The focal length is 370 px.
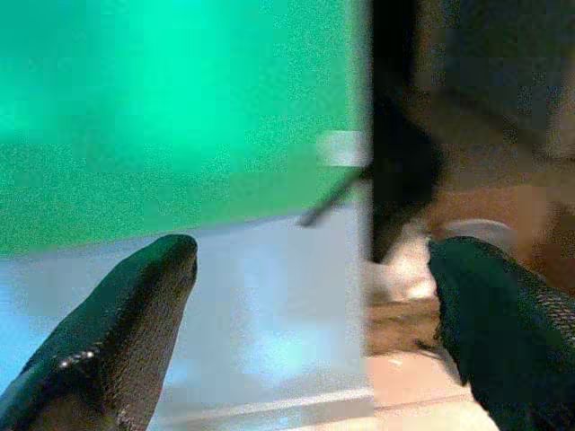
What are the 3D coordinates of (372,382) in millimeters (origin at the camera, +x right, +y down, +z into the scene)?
(192, 389, 828)

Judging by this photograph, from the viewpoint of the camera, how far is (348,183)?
1.501ft

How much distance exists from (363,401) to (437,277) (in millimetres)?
763

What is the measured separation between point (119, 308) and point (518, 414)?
77 mm

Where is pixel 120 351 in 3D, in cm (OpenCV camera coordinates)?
(-2.8, 2.4, 6.1)

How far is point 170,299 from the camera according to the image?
0.084 meters

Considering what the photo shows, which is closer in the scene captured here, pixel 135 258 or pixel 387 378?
pixel 135 258

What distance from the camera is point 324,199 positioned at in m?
0.465

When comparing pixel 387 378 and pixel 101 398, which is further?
pixel 387 378

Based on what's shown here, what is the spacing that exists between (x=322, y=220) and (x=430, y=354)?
57.2 cm

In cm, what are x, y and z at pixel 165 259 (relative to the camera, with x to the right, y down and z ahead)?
(-2.8, 1.1, 8.3)

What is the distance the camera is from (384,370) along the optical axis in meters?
0.847

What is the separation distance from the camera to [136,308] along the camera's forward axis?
0.067 metres

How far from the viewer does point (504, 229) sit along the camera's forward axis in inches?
33.90

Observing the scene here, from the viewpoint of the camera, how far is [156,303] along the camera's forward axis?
74mm

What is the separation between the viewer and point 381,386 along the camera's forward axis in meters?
0.823

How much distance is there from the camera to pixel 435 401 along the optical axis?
2.573 feet

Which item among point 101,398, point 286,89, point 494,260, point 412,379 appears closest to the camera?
point 101,398

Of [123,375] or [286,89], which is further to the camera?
[286,89]

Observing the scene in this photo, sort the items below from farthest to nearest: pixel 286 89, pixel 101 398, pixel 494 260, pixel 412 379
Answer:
pixel 412 379 > pixel 286 89 > pixel 494 260 > pixel 101 398

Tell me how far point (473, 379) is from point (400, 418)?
2.692 feet

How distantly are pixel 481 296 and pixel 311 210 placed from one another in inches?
15.55

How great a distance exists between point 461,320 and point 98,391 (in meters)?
0.078
